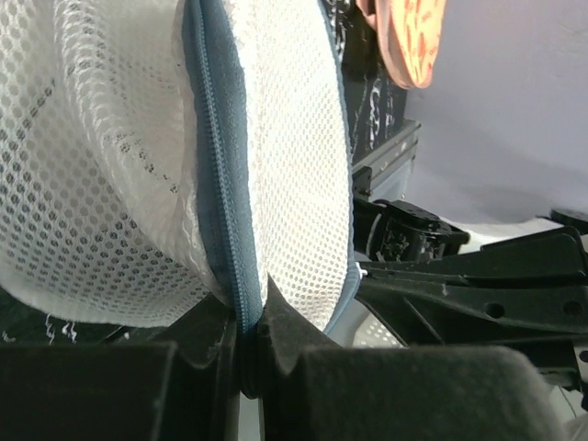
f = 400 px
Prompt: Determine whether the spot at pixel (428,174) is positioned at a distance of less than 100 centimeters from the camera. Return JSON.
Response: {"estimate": true}

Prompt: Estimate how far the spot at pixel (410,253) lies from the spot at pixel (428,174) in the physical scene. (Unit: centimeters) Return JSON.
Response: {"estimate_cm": 33.2}

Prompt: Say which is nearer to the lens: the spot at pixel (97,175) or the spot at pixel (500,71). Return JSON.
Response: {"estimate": "spot at pixel (97,175)"}

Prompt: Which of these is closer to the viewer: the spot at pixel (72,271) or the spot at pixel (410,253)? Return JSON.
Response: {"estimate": "spot at pixel (72,271)"}

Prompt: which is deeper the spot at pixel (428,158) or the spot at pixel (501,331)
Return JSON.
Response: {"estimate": "spot at pixel (428,158)"}

